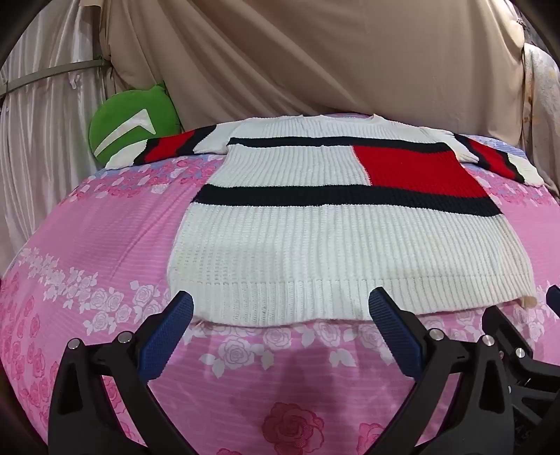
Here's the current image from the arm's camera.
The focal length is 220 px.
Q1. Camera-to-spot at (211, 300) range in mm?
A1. About 143mm from the camera.

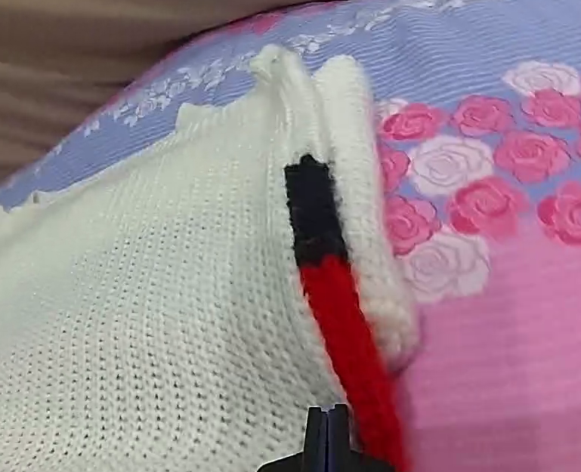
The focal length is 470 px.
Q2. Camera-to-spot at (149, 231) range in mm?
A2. About 196mm from the camera.

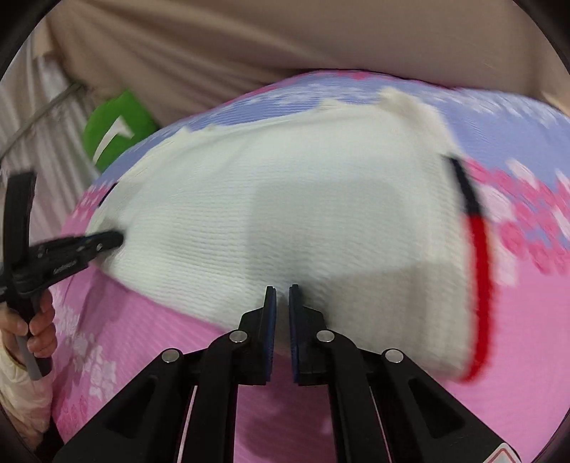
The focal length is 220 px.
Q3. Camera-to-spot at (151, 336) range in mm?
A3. About 132mm from the camera.

